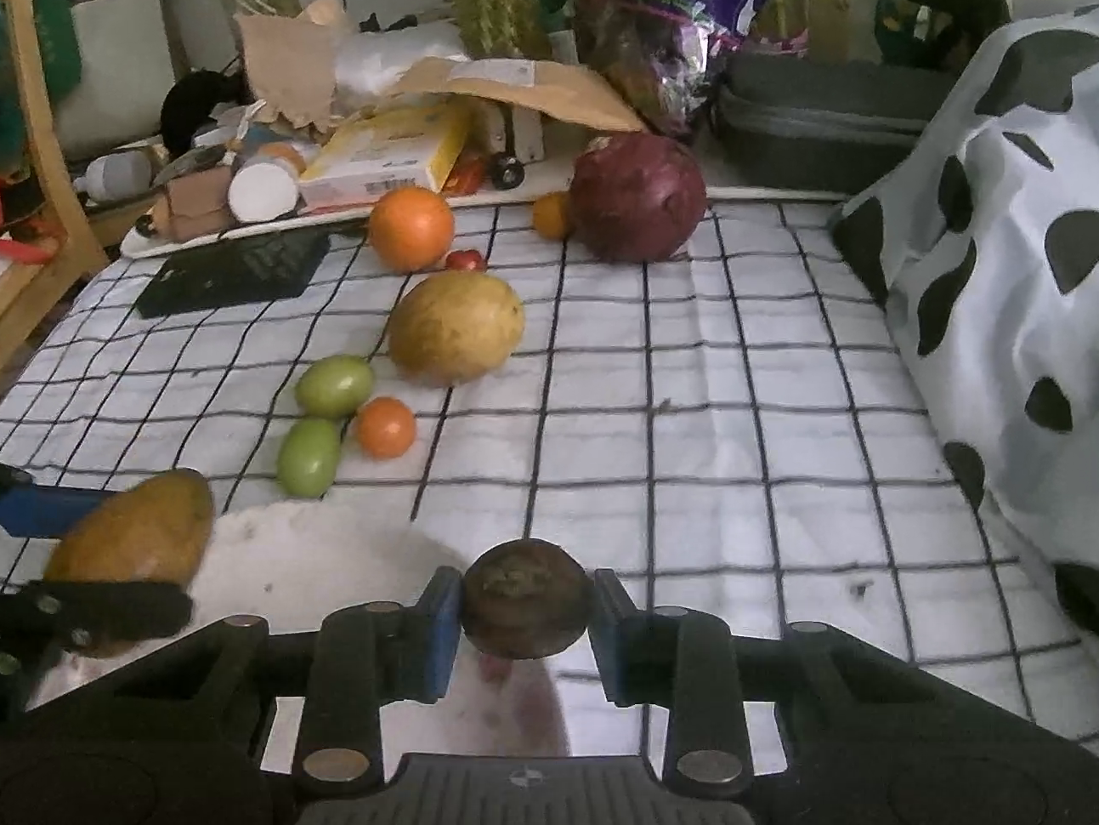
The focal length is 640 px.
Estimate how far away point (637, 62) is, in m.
0.394
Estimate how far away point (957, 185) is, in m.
0.252
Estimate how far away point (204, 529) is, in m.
0.181
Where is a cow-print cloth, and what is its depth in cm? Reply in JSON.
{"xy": [1035, 261], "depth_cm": 21.2}
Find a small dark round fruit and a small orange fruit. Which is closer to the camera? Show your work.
Small dark round fruit: at (525, 595), depth ≈ 13.2 cm
Small orange fruit: at (412, 219), depth ≈ 34.7 cm
Depths: 13.2 < 34.7
Answer: small dark round fruit
